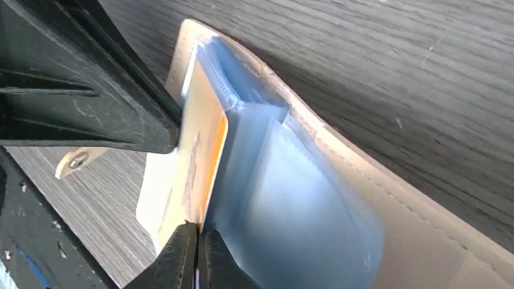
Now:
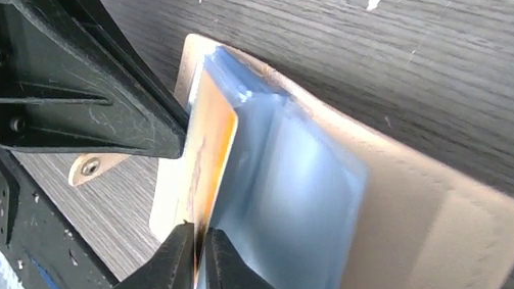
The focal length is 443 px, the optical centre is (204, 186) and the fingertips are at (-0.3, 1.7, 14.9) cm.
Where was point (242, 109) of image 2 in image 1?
[234, 114]
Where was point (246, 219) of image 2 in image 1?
[238, 222]
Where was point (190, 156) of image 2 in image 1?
[185, 152]
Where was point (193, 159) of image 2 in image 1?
[188, 155]
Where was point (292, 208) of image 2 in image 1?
[285, 220]
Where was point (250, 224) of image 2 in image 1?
[242, 227]
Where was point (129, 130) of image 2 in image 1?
[116, 123]
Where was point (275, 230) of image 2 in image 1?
[266, 236]
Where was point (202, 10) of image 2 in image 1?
out of view
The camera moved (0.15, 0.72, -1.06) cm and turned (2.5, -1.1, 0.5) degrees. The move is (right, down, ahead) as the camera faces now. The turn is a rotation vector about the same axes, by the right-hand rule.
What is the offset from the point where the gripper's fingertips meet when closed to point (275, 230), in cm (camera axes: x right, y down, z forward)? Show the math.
In image 1: (266, 236)
Lens distortion: small
With the camera's turn undone = (266, 236) rotated by (-2.5, 1.1, -0.5) degrees = (276, 255)
Disparity in y = 255 - 230 = 25 px
Pixels from centre = 255 - 186 = 69 px
Depth = (focal length * move down - pixels from centre * move ahead) / disparity = (443 * 0.72 - 69 * (-1.06)) / 25 = (318.96 - (-73.14)) / 25 = 392.1 / 25 = 15.7 cm
Right of the camera = (x - centre x) * depth / focal length = (275 - 204) * 15.7 / 443 = 2.5 cm
Down from the camera = (y - centre y) * depth / focal length = (230 - 186) * 15.7 / 443 = 1.6 cm
Offset = (right, down, depth) - fingertips = (2.5, 1.6, 15.7) - (-0.3, 1.7, 14.9) = (2.8, -0.1, 0.8) cm
Would the fingertips close on that exact spot? maybe
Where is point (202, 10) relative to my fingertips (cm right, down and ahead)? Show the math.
In image 1: out of view, so can't triangulate
Depth by eye ≈ 19.0 cm
Right of the camera = (x - centre x) * depth / focal length = (202 - 204) * 19.0 / 443 = -0.1 cm
Down from the camera = (y - centre y) * depth / focal length = (10 - 186) * 19.0 / 443 = -7.5 cm
Offset = (right, down, depth) - fingertips = (-0.1, -7.5, 19.0) - (-0.3, 1.7, 14.9) = (0.2, -9.2, 4.1) cm
Would the fingertips close on that exact spot? no
